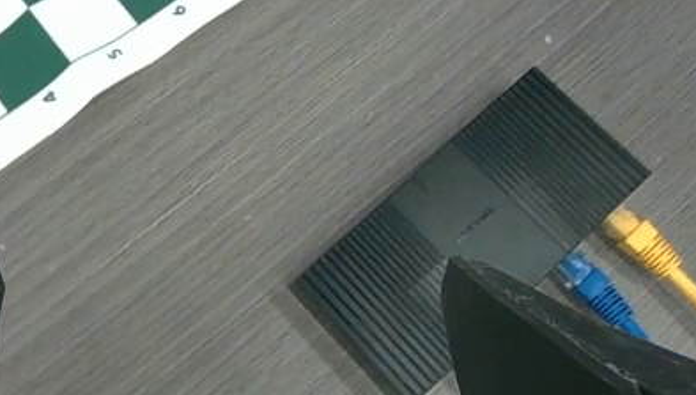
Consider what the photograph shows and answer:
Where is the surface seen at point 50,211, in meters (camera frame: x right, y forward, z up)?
(-0.131, 0.322, -0.006)

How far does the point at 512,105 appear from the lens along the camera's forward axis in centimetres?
33.3

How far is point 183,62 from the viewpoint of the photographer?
34.8cm

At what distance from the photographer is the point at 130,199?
32.8 centimetres

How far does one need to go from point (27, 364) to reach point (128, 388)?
44mm

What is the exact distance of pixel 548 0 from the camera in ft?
1.245

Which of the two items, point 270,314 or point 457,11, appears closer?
point 270,314

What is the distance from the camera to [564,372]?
102 millimetres

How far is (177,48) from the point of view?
0.350 m

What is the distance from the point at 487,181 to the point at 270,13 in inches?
5.07

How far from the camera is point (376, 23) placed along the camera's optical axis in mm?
366

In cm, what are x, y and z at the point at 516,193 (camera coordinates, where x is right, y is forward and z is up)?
(6.6, 32.3, 0.2)

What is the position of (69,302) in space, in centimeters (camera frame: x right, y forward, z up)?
(-11.8, 31.3, -4.5)

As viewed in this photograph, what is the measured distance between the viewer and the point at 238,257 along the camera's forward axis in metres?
0.327

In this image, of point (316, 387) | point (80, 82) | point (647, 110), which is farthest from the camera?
point (647, 110)

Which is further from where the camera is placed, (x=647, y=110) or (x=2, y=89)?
(x=647, y=110)

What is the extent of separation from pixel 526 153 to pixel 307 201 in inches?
3.67

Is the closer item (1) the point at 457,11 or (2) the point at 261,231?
(2) the point at 261,231

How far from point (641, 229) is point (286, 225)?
146mm

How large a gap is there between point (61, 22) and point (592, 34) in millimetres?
250

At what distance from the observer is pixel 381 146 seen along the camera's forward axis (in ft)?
1.145

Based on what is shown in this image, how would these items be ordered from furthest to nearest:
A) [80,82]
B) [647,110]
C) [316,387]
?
[647,110], [80,82], [316,387]

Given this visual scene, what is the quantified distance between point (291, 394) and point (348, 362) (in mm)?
27
